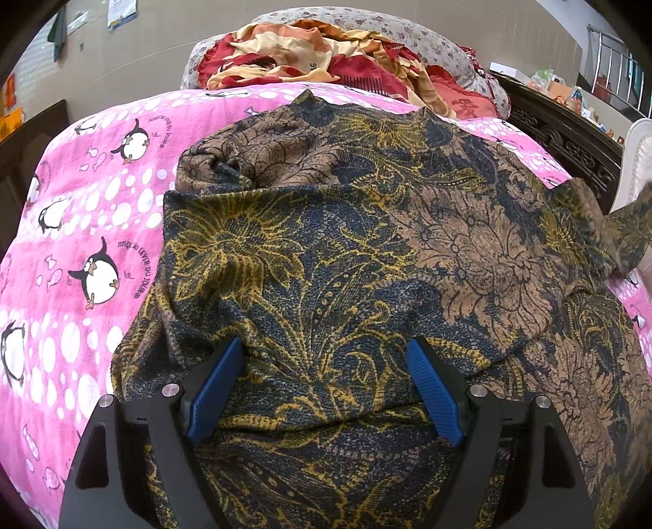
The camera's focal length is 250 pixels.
What depth would a depth sensor at the camera report for point [337, 334], in cm? Answer: ~11.2 centimetres
Check whether the distance from the camera to point [258, 435] is below 6 centimetres. Reply YES or NO. Answer: NO
Tell me how far into the scene point [331, 291] sits, measured from the camera. Give it in cm. Answer: ~12.4 centimetres
I'd like the distance from the camera to point [420, 346]. Give it in cm. Answer: ~9.7 centimetres
What's the z-distance of point [344, 138] from the camera, in cm? Answer: ~18.6 centimetres
